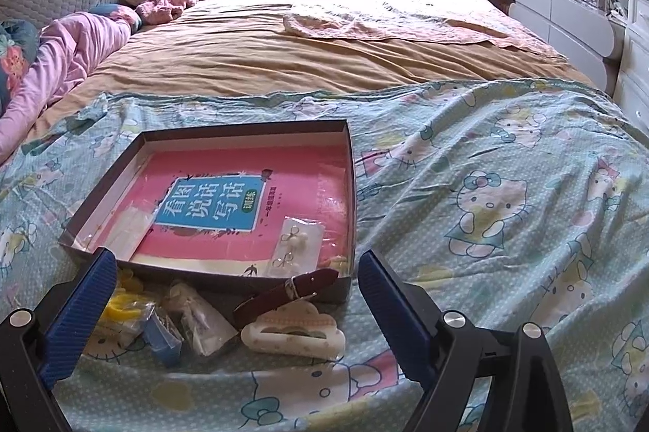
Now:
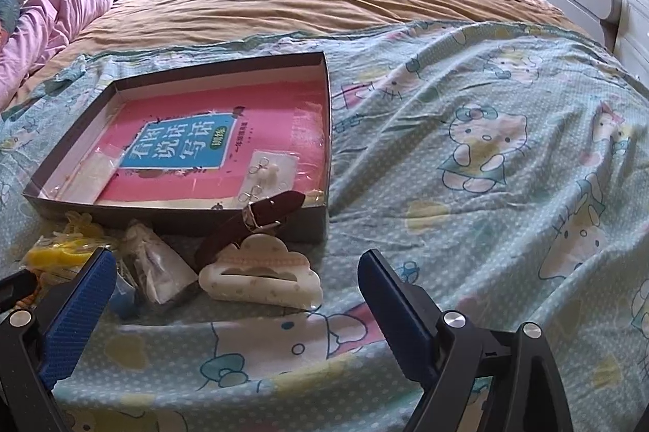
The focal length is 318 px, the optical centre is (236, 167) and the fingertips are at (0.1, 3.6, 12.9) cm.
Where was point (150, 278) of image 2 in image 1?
[196, 333]
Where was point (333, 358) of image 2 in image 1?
[354, 399]
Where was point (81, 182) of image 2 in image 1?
[117, 235]
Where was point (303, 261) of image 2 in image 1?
[331, 321]
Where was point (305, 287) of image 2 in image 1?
[333, 344]
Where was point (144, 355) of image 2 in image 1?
[190, 399]
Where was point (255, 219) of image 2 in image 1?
[296, 291]
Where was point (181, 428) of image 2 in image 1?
out of view
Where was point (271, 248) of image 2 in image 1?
[304, 310]
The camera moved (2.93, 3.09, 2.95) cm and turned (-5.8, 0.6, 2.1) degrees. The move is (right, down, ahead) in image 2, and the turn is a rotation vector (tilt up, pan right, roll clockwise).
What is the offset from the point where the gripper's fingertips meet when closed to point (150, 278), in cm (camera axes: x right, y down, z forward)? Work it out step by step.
Same point in image 1: (196, 333)
Lens distortion: significant, but it mostly cancels in the depth
With the camera's turn undone = (196, 333) rotated by (5.8, -0.6, -2.1) degrees = (200, 295)
Disparity in x = 200 − 150 = 50 px
Pixels from centre = 200 − 236 = -36 px
Depth = (focal length × move right − pixels from centre × move ahead) ÷ disparity = (318 × 2.93 − (-36) × 2.95) ÷ 50 = (931.74 − (-106.2)) ÷ 50 = 1037.94 ÷ 50 = 20.8 cm
Right of the camera ≈ -6.1 cm
Down from the camera ≈ 7.8 cm
From the fingertips = (right, down, depth) − fingertips = (-6.1, 7.8, 20.8) − (0.1, 3.6, 12.9) = (-6.2, 4.2, 7.9) cm
Between the fingers? no
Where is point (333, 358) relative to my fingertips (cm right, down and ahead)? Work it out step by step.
Same point in image 1: (354, 399)
Lens distortion: too large to triangulate
Depth by eye ≈ 13.8 cm
Right of the camera ≈ 5.0 cm
Down from the camera ≈ 9.9 cm
From the fingertips = (right, down, depth) − fingertips = (5.0, 9.9, 13.8) − (0.1, 3.6, 12.9) = (4.9, 6.3, 0.9) cm
Between the fingers? no
